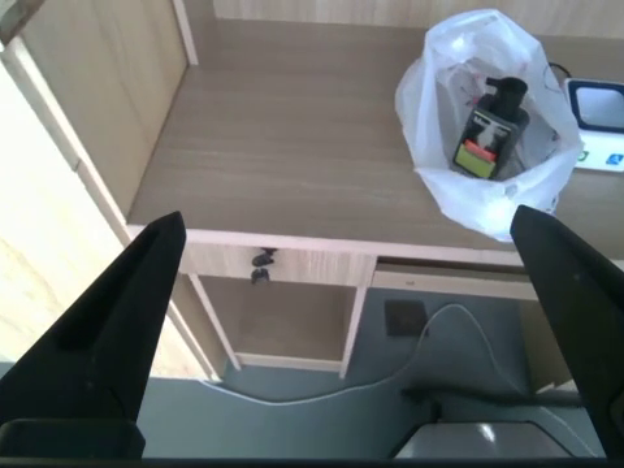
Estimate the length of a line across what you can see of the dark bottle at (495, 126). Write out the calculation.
Physical size ≈ 6.0 cm
Edge pixels: (470, 114), (518, 137)
Size in the image = √((518 - 470)² + (137 - 114)²) = 53 px
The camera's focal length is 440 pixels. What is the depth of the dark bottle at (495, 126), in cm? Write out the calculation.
Depth = focal length · physical size / size in the image = 440 · 6.0 / 53 = 49.8 cm
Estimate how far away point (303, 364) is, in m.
1.06
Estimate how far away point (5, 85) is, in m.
0.34
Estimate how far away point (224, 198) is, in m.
0.54
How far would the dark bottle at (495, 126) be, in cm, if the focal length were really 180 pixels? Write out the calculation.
Depth = focal length · physical size / size in the image = 180 · 6.0 / 53 = 20.4 cm
